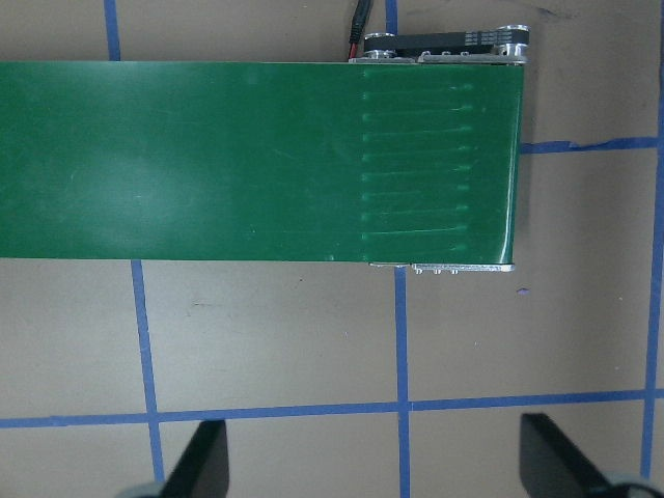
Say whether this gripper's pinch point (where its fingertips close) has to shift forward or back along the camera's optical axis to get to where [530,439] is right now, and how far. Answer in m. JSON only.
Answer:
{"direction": "back", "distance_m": 0.022}

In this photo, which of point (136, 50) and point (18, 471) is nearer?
point (136, 50)

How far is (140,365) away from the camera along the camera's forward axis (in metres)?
0.453

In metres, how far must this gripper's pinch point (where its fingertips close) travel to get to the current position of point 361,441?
0.330

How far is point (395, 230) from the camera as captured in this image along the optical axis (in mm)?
364

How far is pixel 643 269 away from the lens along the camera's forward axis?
1.430 ft

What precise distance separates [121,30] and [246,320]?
274 millimetres

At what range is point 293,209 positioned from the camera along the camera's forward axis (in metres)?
0.363

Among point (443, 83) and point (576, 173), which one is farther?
point (576, 173)

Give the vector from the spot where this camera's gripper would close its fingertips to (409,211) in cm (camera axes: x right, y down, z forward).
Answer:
(4.3, -8.6, 20.3)

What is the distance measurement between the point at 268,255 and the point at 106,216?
127mm

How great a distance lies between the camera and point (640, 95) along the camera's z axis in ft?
1.355

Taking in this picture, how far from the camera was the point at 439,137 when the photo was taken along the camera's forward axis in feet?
1.163

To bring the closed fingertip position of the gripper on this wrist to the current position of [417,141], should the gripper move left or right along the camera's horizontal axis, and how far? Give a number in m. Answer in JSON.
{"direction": "right", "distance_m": 0.048}

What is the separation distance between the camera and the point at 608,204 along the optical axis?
427mm

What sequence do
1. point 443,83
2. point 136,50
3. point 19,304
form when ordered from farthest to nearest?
1. point 19,304
2. point 136,50
3. point 443,83

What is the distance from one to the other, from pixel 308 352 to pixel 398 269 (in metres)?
0.115

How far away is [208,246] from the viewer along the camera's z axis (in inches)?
14.44

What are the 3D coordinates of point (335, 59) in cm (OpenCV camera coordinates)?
(-0.2, -15.9, 41.0)

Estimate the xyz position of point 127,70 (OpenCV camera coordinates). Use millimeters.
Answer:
(-154, -128, 349)

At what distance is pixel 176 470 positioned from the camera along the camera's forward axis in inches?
4.53

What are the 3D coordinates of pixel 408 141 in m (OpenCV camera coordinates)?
(0.052, -0.077, 0.355)

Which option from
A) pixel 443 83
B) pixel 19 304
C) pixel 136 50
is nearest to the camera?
pixel 443 83

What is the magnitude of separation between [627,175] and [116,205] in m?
0.429

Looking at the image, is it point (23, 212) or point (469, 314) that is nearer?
point (23, 212)

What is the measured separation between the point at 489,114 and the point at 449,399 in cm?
26.5
